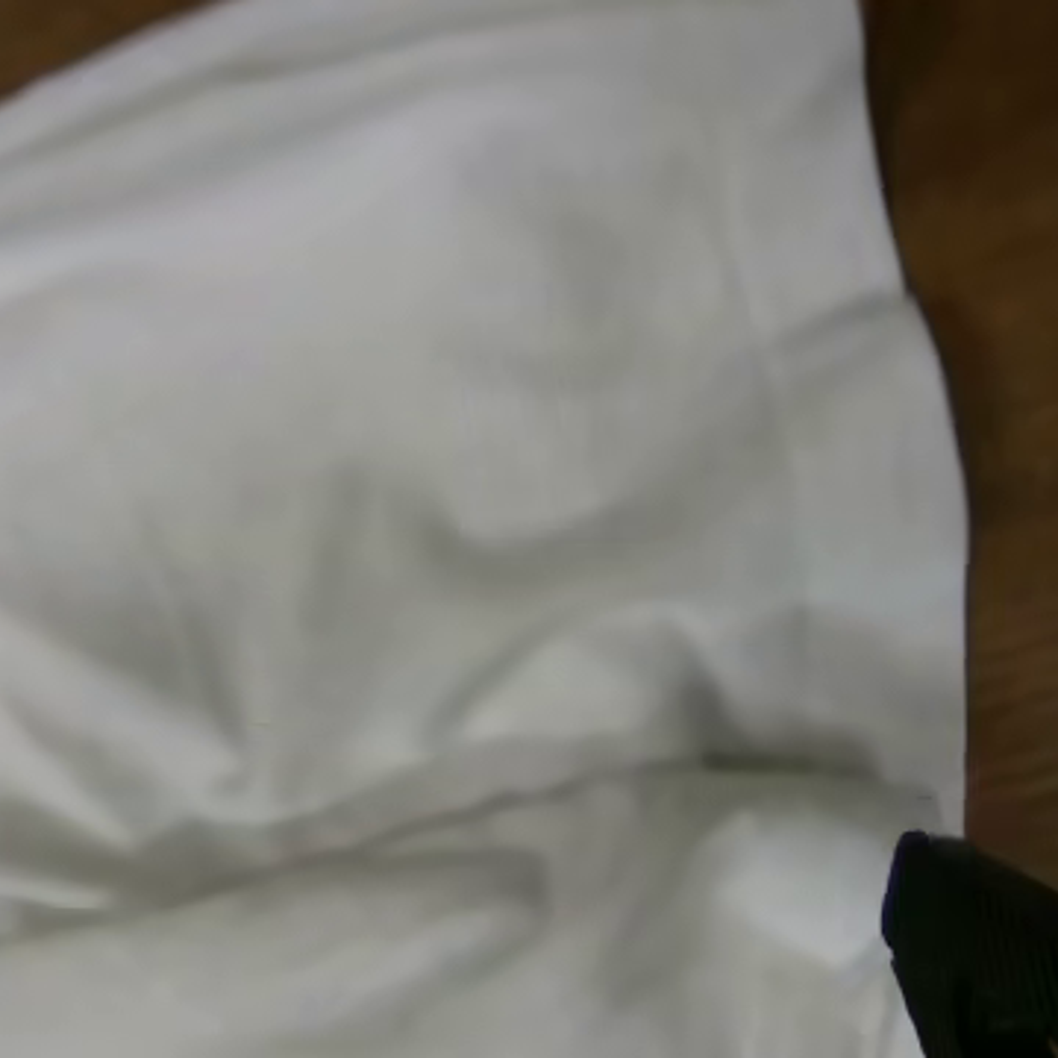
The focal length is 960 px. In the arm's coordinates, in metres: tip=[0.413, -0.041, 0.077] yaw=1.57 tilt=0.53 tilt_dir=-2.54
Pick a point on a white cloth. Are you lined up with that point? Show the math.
White cloth: at (254, 495)
Going straight down, the gripper lands at: (600, 714)
Error right in the picture ≈ -0.073 m
Error up in the picture ≈ 0.041 m
Picture right, in the arm's axes = (cos(yaw), sin(yaw)) = (cos(1.57), sin(1.57)) = (0.001, 1.000)
Picture up, in the arm's axes = (-sin(yaw), cos(yaw)) = (-1.000, 0.001)
Move = error right × picture right + error up × picture up = -0.073 × (0.001, 1.000) + 0.041 × (-1.000, 0.001) = (-0.041, -0.073) m
Goal = tip + move = (0.413, -0.041) + (-0.041, -0.073) = (0.372, -0.114) m
Length of the move = √((-0.041)² + (-0.073)²) = 0.084 m
Lined up (within 0.02 m)? 0.084 ≥ 0.02, so no
